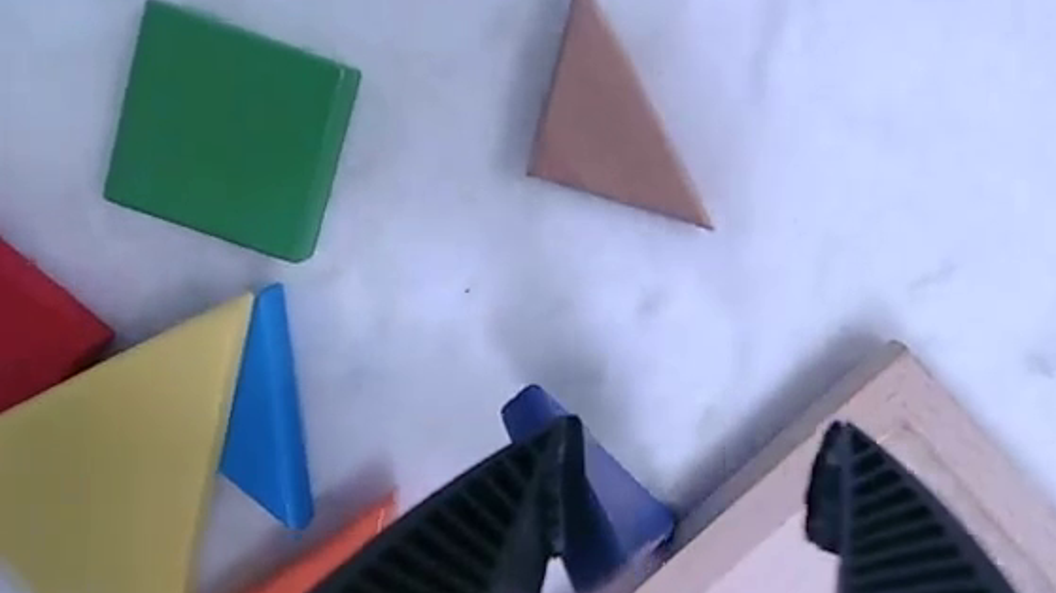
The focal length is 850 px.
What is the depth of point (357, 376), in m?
0.158
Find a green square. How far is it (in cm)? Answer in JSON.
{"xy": [231, 129], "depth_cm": 14.1}
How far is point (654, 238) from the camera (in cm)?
15.4
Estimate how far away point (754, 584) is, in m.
0.170
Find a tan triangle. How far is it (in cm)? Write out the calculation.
Location: (607, 125)
Opposite edges: (527, 162), (648, 100)
Span in the image = sqrt((648 - 527)^2 + (162 - 100)^2) = 136 px
True span: about 2.3 cm
Distance = focal length * true span / span in the image = 850 * 2.3 / 136 = 14.4 cm
